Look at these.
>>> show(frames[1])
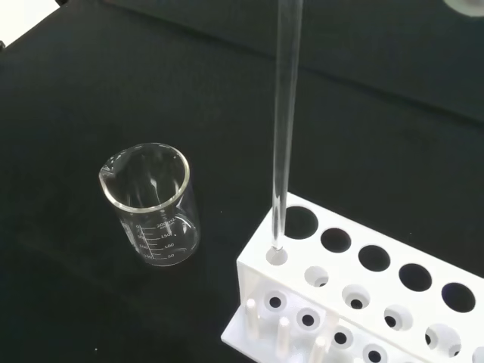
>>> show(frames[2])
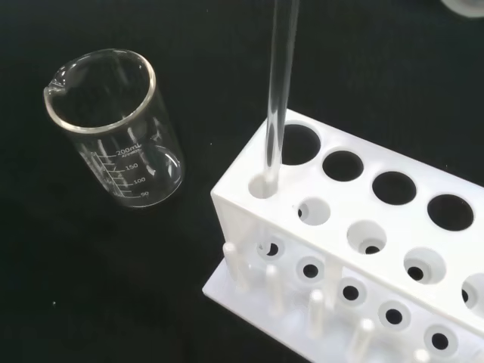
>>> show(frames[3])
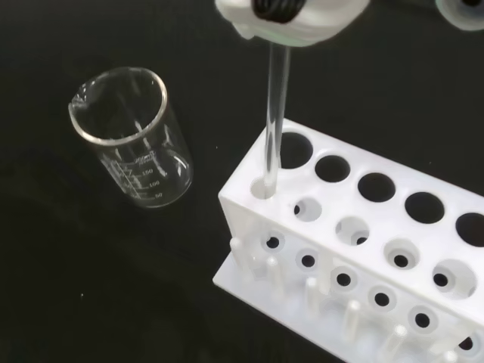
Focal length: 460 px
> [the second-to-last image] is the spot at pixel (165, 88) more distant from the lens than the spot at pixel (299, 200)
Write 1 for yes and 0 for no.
1
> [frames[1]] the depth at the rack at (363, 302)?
Somewhere near 12.6 inches.
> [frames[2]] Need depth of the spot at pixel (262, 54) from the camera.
Looks like 16.9 inches.
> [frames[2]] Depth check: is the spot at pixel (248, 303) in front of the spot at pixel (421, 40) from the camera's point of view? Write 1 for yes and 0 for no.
1
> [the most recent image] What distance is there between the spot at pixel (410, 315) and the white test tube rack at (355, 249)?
They're about 3.8 inches apart.
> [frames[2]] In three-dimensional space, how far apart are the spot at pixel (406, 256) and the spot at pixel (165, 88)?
My estimate is 10.7 inches.
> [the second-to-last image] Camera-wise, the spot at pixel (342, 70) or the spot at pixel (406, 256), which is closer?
The spot at pixel (406, 256).
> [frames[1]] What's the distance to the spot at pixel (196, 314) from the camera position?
Its depth is about 15.6 inches.
